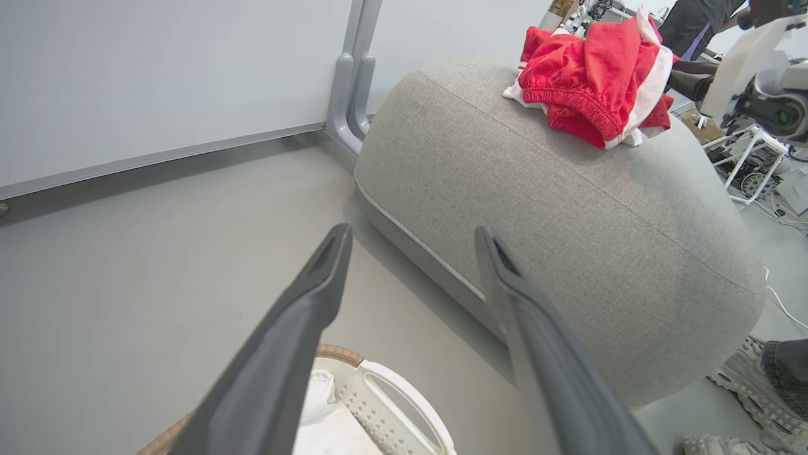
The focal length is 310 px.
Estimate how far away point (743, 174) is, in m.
2.12
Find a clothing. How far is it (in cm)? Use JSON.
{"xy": [593, 79], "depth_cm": 32.6}
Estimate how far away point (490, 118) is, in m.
0.39
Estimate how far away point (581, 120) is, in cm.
35.6
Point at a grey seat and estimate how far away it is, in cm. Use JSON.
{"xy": [615, 218], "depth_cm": 33.8}
